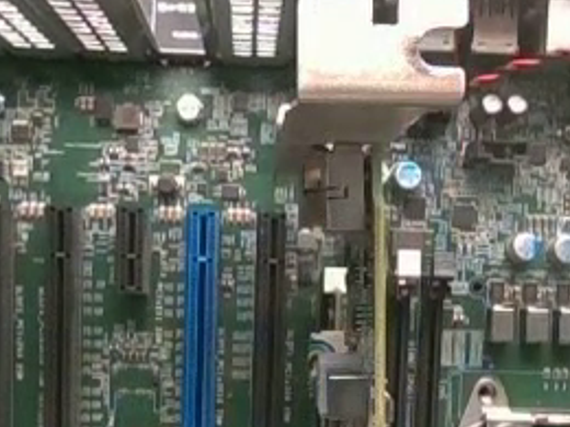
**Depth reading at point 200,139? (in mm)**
260 mm

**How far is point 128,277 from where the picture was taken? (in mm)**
249 mm

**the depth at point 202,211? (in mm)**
248 mm

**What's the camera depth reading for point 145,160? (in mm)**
259 mm

